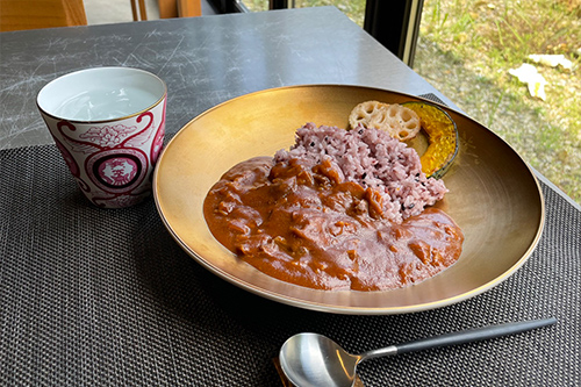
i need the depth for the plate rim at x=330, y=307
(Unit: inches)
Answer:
approximately 17.4 in
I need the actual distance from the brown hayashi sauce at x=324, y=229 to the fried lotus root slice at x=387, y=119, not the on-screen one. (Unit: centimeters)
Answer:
approximately 15.1 cm
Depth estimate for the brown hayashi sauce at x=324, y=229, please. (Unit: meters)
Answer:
approximately 0.510 m
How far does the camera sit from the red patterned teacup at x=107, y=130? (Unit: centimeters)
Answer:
approximately 52.3 cm
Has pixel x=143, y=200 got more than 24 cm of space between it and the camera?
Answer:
yes
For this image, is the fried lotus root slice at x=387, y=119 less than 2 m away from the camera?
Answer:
yes
